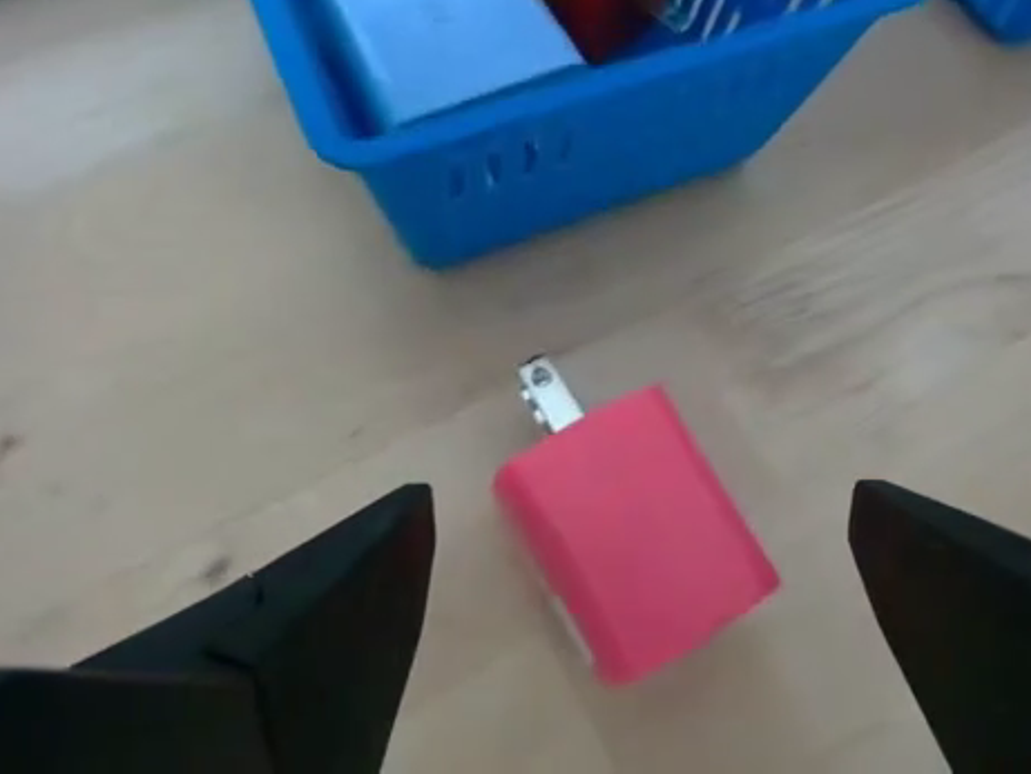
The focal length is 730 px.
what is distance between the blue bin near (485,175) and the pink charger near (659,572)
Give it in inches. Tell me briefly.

Straight line: 3 inches.

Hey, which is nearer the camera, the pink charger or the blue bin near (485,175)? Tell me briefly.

Going with the pink charger.

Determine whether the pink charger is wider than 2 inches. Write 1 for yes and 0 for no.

0

